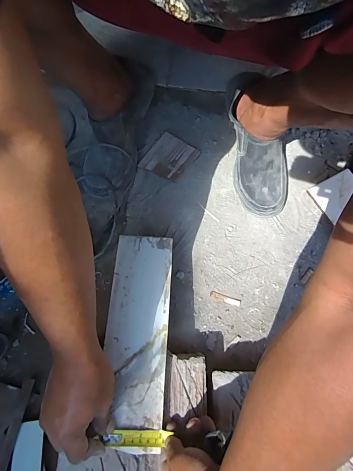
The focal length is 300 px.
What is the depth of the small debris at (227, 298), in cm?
54.1
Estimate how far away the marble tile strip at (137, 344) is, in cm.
44.6
